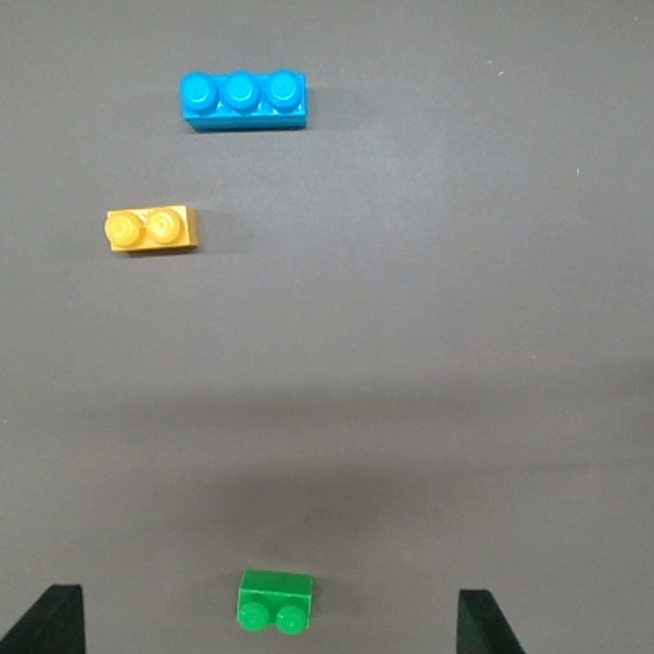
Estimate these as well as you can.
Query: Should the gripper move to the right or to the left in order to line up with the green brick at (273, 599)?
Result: Left
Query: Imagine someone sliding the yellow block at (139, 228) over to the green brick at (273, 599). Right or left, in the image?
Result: Right
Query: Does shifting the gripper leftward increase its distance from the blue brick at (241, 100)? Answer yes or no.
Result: No
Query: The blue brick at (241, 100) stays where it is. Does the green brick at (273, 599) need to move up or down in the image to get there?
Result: Up
